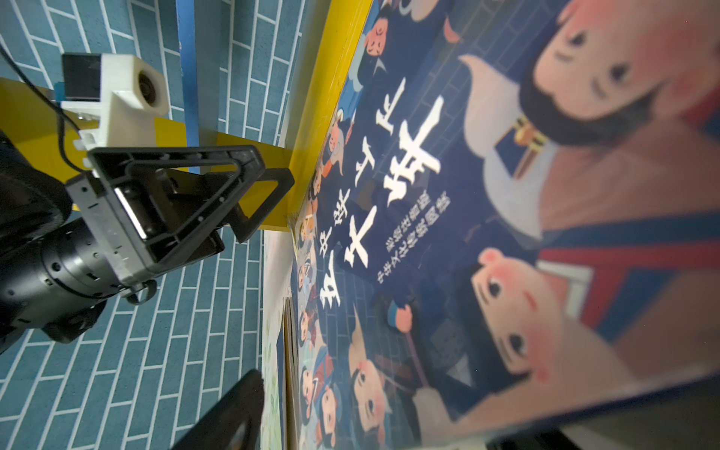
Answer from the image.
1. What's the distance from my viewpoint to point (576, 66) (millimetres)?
50 mm
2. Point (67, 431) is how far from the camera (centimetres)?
48.8 cm
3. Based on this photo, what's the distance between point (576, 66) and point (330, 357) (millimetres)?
127 mm
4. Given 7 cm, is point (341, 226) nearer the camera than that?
no
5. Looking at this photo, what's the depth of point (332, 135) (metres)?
0.158 m
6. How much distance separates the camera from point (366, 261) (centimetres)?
10.6 cm
